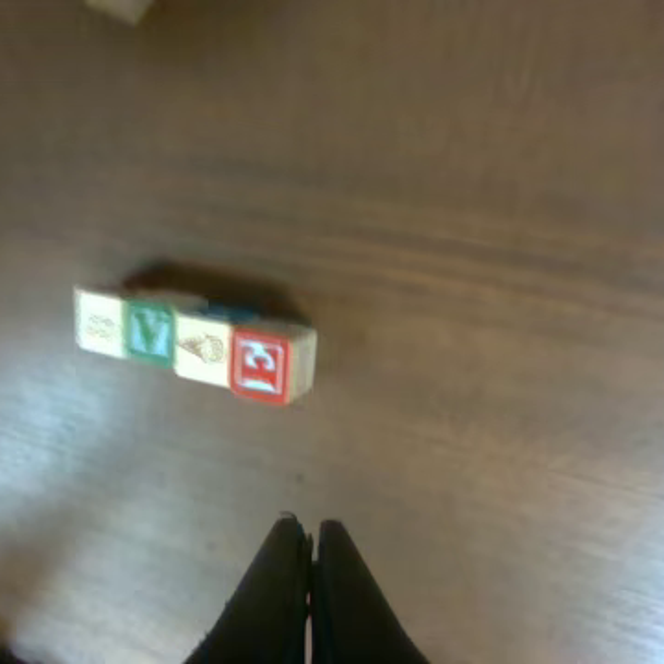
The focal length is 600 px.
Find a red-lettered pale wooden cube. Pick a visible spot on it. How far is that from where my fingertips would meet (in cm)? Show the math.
Where the fingertips would meet: at (305, 549), depth ≈ 9.5 cm
Red-lettered pale wooden cube: at (272, 343), depth ≈ 25.8 cm
Forward = object depth - fingertip depth = 25.8 - 9.5 = 16.3 cm
Right of the fingertips ≈ -1.5 cm
Down from the fingertips ≈ -2.9 cm
Straight-line distance = √(forward² + right² + down²) = √(16.3² + (-1.5)² + (-2.9)²) = 16.6 cm
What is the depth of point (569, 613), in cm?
26.3
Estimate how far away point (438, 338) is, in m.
0.262
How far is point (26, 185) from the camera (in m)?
0.339
